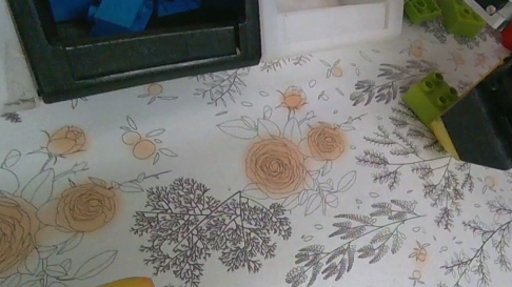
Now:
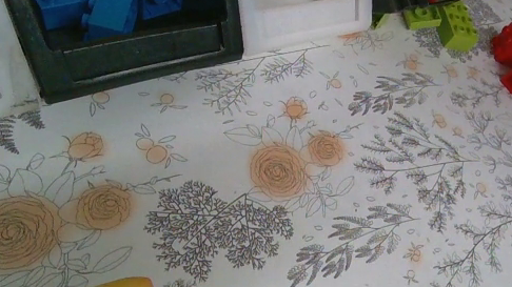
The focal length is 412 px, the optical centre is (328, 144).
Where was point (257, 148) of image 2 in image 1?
[253, 142]
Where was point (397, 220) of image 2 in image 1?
[402, 217]
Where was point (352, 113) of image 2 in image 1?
[354, 103]
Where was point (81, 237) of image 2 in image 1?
[62, 240]
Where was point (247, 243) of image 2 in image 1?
[242, 244]
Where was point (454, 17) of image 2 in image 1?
[460, 1]
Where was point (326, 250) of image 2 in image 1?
[326, 251]
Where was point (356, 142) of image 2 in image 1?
[358, 134]
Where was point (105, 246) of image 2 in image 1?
[88, 250]
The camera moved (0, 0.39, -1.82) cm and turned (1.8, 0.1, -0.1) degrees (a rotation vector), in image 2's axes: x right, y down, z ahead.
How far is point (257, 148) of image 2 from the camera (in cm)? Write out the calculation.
In image 1: (253, 142)
Lens distortion: small
Without the rotation = (253, 142) rotated by (-1.8, -0.1, 0.1) degrees = (252, 155)
Parallax in y = 155 − 148 = 7 px, too small to triangulate
Depth by eye ≈ 28.1 cm
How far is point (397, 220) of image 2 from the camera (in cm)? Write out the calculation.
In image 1: (402, 217)
Lens distortion: small
Without the rotation = (402, 217) rotated by (-1.8, -0.1, 0.1) degrees = (402, 231)
Parallax in y = 231 − 220 = 11 px
Pixels from centre = 231 − 144 = 87 px
Depth = (focal length × move down − pixels from centre × move ahead) ÷ parallax = (412 × 0.39 − 87 × (-1.82)) ÷ 11 = (160.68 − (-158.34)) ÷ 11 = 319.02 ÷ 11 = 29.0 cm
